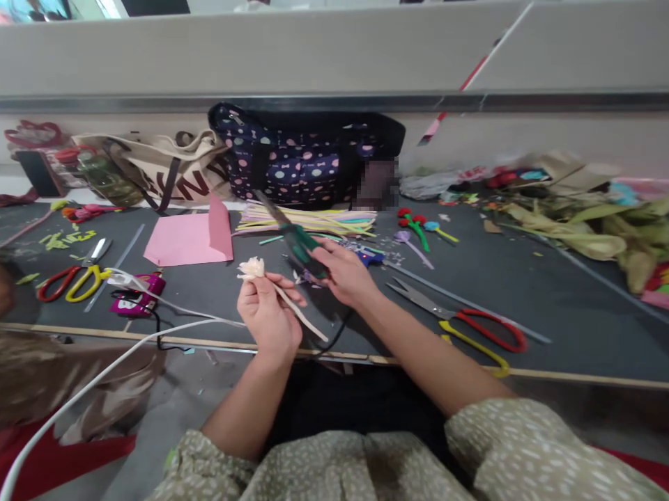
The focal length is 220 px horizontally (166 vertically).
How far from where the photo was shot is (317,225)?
20.42 inches

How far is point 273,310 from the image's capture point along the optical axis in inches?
9.32

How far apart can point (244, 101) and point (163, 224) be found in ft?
1.390

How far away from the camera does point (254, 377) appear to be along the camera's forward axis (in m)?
0.239

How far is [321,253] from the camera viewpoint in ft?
1.049

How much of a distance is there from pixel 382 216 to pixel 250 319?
478 mm

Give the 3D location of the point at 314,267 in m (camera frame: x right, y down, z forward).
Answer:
(-0.028, 0.028, 0.282)

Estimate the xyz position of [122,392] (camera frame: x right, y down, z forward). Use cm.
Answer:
(-65.6, 59.5, 55.3)

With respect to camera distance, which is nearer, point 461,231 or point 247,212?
point 247,212

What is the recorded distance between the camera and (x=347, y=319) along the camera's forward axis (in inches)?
16.26

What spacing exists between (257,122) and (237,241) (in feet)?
1.079

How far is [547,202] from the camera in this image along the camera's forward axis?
66.5cm

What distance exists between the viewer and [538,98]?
0.534m

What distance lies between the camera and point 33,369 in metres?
0.376

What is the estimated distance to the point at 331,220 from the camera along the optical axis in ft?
1.708

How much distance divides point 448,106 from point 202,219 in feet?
1.988

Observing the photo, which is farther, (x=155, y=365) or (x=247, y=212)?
(x=155, y=365)

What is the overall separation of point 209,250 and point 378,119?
491 millimetres

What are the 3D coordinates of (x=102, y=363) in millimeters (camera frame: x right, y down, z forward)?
(-638, 421, 480)

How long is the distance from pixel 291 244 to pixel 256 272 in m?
0.077
